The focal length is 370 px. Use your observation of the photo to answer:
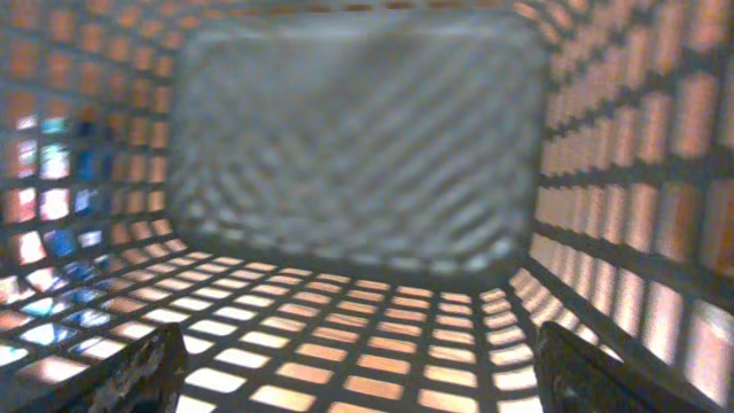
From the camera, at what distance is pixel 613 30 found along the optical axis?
18.5 cm

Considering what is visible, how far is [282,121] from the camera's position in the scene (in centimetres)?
36.2

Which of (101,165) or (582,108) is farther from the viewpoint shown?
(101,165)

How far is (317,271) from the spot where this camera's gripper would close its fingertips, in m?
0.27

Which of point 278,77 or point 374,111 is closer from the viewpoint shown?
point 374,111

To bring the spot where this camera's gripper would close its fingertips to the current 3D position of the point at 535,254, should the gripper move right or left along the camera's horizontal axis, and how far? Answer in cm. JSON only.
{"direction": "right", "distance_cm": 13.2}

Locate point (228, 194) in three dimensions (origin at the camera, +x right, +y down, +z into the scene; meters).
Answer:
(-0.139, -0.011, 0.382)

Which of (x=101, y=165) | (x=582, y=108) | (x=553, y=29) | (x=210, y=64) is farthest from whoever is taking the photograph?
(x=210, y=64)

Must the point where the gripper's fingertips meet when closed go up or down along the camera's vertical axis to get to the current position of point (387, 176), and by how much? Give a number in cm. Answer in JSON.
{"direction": "up", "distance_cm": 6.1}

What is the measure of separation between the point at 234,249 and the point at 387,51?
0.802 ft

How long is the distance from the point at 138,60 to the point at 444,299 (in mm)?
351

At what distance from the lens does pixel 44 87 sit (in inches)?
10.92

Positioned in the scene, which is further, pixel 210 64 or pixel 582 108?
pixel 210 64

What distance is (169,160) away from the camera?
0.39 metres

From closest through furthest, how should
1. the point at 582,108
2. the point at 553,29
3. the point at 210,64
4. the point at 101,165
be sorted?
the point at 582,108, the point at 553,29, the point at 101,165, the point at 210,64

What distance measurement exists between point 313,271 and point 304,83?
18.0 cm

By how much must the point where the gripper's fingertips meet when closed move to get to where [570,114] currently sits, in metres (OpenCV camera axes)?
(0.134, -0.094, 0.144)

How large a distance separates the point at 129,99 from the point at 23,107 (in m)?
0.09

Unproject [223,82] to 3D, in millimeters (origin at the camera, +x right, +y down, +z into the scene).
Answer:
(-143, -126, 378)

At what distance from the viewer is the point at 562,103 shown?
0.834 ft

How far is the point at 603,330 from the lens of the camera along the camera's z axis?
168mm

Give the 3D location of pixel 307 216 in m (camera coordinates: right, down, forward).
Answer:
(-0.054, 0.010, 0.359)

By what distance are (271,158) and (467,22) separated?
21.6 centimetres

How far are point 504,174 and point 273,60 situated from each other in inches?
9.51

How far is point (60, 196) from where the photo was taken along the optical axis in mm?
289

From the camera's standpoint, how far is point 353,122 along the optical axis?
34.4cm

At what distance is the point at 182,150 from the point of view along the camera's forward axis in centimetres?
39.4
